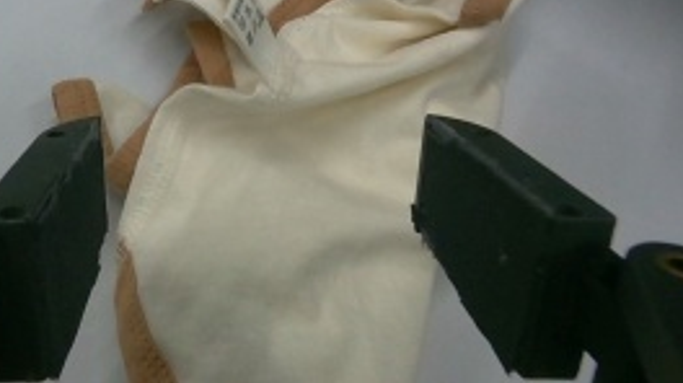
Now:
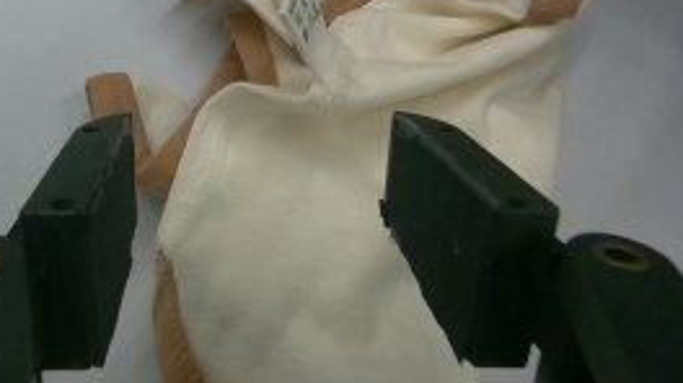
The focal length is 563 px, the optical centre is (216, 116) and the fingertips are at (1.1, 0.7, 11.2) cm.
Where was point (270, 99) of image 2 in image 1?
[220, 99]
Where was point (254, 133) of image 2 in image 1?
[208, 131]
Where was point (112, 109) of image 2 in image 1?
[76, 114]
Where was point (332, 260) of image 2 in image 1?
[279, 245]
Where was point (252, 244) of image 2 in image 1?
[205, 233]
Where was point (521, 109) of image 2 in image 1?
[460, 106]
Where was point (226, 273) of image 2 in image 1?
[181, 259]
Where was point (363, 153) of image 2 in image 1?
[310, 148]
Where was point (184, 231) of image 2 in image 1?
[143, 223]
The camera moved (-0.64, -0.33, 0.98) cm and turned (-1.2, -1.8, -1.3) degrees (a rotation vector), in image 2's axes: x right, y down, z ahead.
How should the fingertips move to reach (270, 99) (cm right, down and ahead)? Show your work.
Match in image 1: (220, 99)
Lens distortion: small
Without the rotation = (220, 99) rotated by (1.2, 1.8, 1.3) degrees = (238, 87)
Parallax in x = 238 - 270 = -32 px
Pixels from centre = 238 - 216 = 22 px
Depth = (focal length * move right - pixels from centre * move ahead) / parallax = (563 * (-0.64) - 22 * 0.98) / (-32) = (-360.32 - 21.56) / (-32) = -381.88 / (-32) = 11.9 cm
Right of the camera = (x - centre x) * depth / focal length = (270 - 216) * 11.9 / 563 = 1.1 cm
Down from the camera = (y - centre y) * depth / focal length = (99 - 116) * 11.9 / 563 = -0.4 cm
Offset = (right, down, depth) - fingertips = (1.1, -0.4, 11.9) - (1.1, 0.7, 11.2) = (0.0, -1.1, 0.7) cm
Between the fingers? maybe
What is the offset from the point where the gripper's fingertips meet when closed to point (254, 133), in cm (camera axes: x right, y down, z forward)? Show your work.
Match in image 1: (208, 131)
Lens distortion: small
Without the rotation = (208, 131) rotated by (1.2, 1.8, 1.3) degrees = (225, 119)
Parallax in x = 225 - 254 = -29 px
Pixels from centre = 225 - 216 = 9 px
Depth = (focal length * move right - pixels from centre * move ahead) / parallax = (563 * (-0.64) - 9 * 0.98) / (-29) = (-360.32 - 8.82) / (-29) = -369.14 / (-29) = 12.7 cm
Right of the camera = (x - centre x) * depth / focal length = (254 - 216) * 12.7 / 563 = 0.9 cm
Down from the camera = (y - centre y) * depth / focal length = (133 - 116) * 12.7 / 563 = 0.4 cm
Offset = (right, down, depth) - fingertips = (0.9, 0.4, 12.7) - (1.1, 0.7, 11.2) = (-0.2, -0.3, 1.5) cm
Between the fingers? maybe
